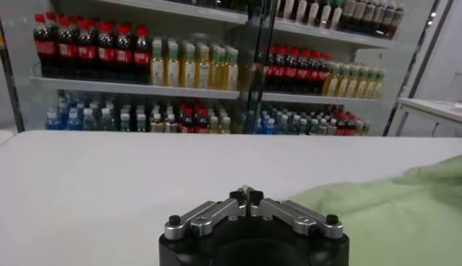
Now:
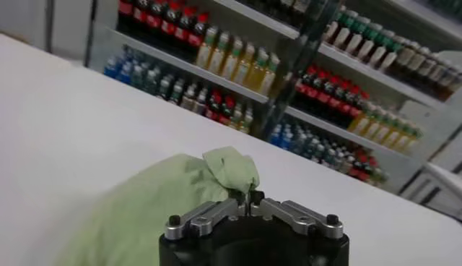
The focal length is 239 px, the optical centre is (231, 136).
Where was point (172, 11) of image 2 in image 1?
[105, 34]
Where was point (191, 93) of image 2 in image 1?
[157, 116]
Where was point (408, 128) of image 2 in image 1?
[372, 73]
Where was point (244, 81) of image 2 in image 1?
[209, 83]
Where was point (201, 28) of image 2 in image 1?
[144, 43]
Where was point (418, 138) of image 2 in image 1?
[381, 79]
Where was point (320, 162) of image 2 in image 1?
[308, 134]
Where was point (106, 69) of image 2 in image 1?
[48, 125]
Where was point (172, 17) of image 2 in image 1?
[108, 41]
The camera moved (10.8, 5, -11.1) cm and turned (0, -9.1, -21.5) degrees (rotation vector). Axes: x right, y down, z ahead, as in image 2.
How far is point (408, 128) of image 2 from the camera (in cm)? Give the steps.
Same point in image 1: (372, 73)
Lens distortion: small
Without the rotation = (372, 73) rotated by (0, 9.1, 21.5) degrees = (444, 136)
Disparity in x = 444 - 408 = 36 px
Pixels from centre = 444 - 231 = 213 px
Depth = (focal length · move right - pixels from centre · move ahead) / disparity = (239 · 10.8 - 213 · (-11.1)) / 36 = (2581.2 - (-2364.3)) / 36 = 4945.5 / 36 = 137.4 cm
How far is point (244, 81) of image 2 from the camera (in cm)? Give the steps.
Same point in image 1: (209, 83)
Lens distortion: small
Without the rotation = (209, 83) rotated by (0, 9.1, 21.5) degrees = (267, 85)
Disparity in x = 267 - 244 = 23 px
Pixels from centre = 267 - 231 = 36 px
Depth = (focal length · move right - pixels from centre · move ahead) / disparity = (239 · 10.8 - 36 · (-11.1)) / 23 = (2581.2 - (-399.6)) / 23 = 2980.8 / 23 = 129.6 cm
